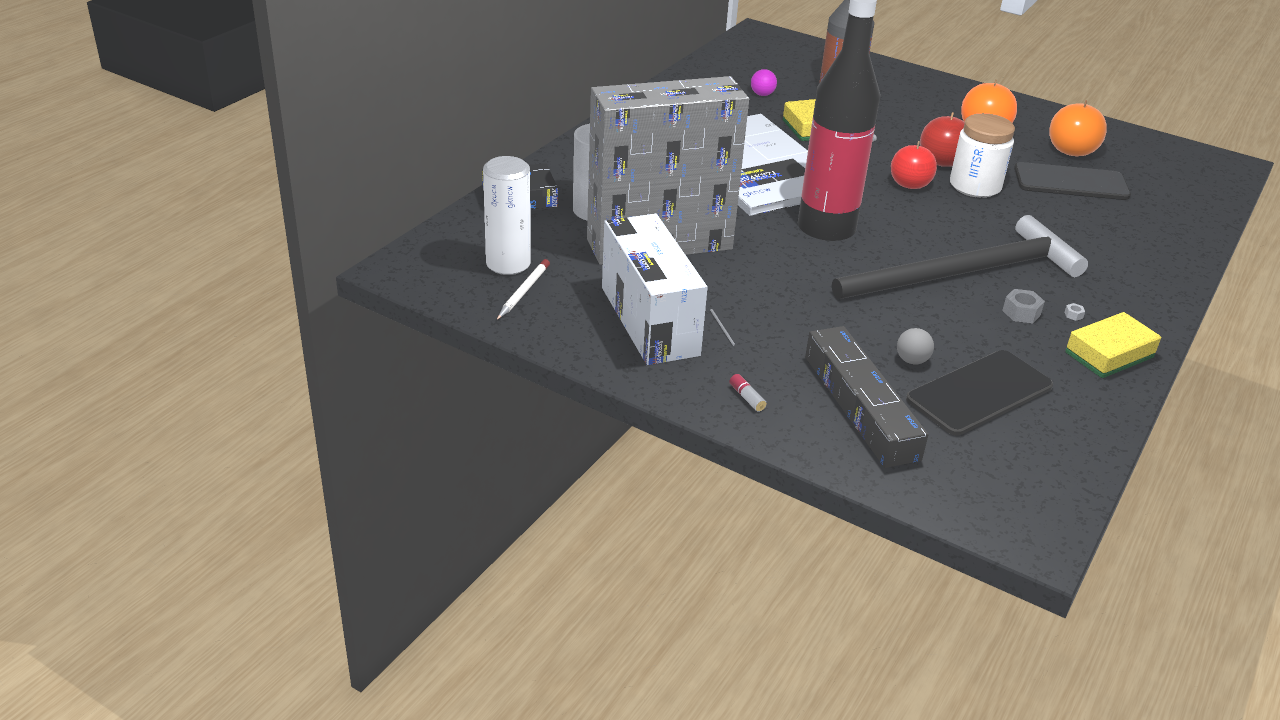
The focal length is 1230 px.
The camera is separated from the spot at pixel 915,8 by 440 cm.
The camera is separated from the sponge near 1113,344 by 136 cm.
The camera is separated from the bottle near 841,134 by 147 cm.
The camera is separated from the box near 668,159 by 143 cm.
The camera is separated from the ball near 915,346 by 133 cm.
